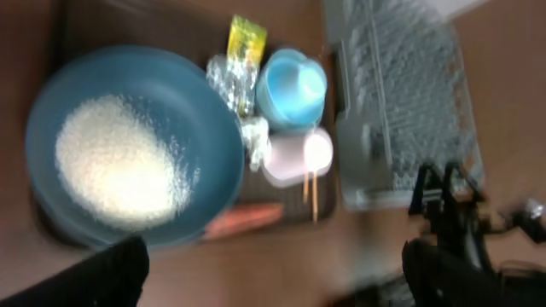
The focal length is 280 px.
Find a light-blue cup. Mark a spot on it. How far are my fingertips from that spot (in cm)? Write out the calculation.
Where the fingertips would meet: pixel (272, 252), depth: about 9.5 cm
Light-blue cup: pixel (293, 82), depth: about 37.6 cm
Ahead = object depth - fingertip depth = 37.6 - 9.5 = 28.1 cm
Right of the fingertips: about 2.5 cm
Down from the fingertips: about -13.2 cm
Straight-line distance = sqrt(ahead^2 + right^2 + down^2) = sqrt(28.1^2 + 2.5^2 + (-13.2)^2) = 31.1 cm
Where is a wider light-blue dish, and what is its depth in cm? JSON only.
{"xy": [145, 73], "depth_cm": 32.6}
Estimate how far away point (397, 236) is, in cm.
62.0
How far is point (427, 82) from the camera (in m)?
0.666
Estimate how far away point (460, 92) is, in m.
0.799
